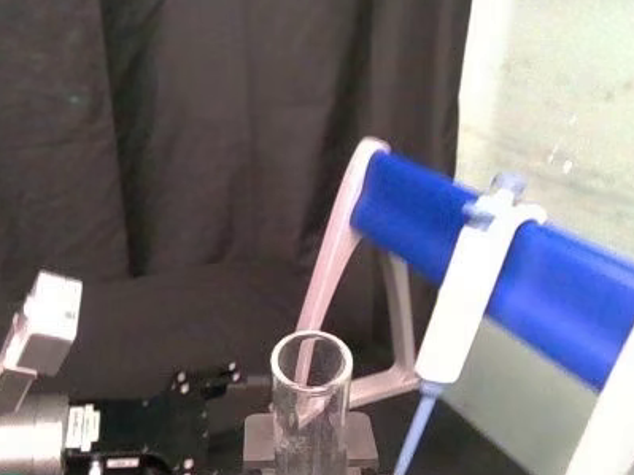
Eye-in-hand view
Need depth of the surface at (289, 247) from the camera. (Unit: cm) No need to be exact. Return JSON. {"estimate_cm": 94}
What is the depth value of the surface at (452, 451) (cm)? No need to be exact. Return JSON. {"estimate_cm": 59}
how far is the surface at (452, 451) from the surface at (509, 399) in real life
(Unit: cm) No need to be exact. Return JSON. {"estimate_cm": 44}
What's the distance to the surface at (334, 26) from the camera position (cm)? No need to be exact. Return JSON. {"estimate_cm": 83}
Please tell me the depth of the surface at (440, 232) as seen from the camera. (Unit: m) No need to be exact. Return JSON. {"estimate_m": 0.46}
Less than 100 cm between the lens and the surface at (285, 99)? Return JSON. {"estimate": true}
